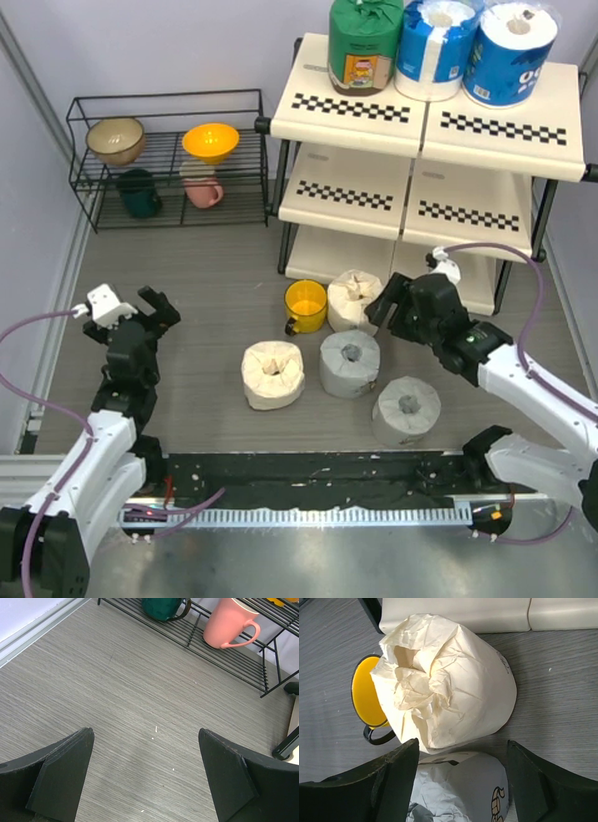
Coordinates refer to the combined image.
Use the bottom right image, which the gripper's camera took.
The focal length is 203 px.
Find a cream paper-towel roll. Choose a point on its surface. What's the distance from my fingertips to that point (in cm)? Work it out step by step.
Where the fingertips would meet: at (461, 746), depth ≈ 14.9 cm
Cream paper-towel roll: at (448, 685), depth ≈ 15.3 cm
Ahead = object depth − fingertip depth = 15.3 − 14.9 = 0.4 cm
Right of the fingertips ≈ -0.9 cm
Down from the fingertips ≈ -4.5 cm
Distance = √(ahead² + right² + down²) = √(0.4² + (-0.9)² + (-4.5)²) = 4.6 cm
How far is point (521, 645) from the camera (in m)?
0.232
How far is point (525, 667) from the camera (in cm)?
23.2
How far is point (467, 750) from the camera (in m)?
0.279
